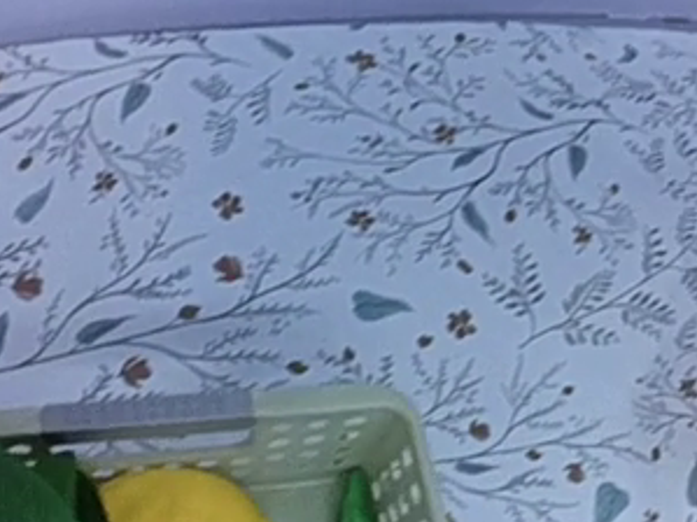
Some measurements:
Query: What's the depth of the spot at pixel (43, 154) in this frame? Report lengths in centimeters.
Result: 42.9 cm
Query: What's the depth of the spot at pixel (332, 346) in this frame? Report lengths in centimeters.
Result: 40.3 cm
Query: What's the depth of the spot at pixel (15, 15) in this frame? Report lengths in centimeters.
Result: 45.9 cm
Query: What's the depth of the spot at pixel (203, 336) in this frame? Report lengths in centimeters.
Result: 39.2 cm
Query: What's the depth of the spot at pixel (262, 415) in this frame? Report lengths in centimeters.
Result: 29.3 cm
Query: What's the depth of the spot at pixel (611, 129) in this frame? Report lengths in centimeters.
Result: 52.6 cm
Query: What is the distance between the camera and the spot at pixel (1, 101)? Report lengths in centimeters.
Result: 44.2 cm
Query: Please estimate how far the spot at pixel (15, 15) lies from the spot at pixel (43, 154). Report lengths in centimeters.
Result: 10.5 cm
